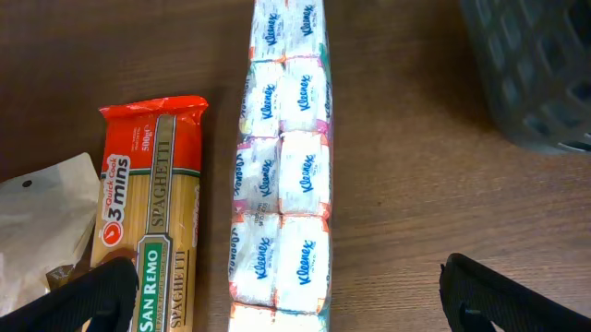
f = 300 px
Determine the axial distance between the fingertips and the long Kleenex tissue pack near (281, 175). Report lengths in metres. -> About 0.097 metres
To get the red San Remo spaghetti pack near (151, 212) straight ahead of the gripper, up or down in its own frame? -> Down
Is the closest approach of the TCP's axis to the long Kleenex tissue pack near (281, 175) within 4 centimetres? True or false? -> True
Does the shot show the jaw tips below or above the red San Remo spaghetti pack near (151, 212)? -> Below
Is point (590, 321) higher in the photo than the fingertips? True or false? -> False
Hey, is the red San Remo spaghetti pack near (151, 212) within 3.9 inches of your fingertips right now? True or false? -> False
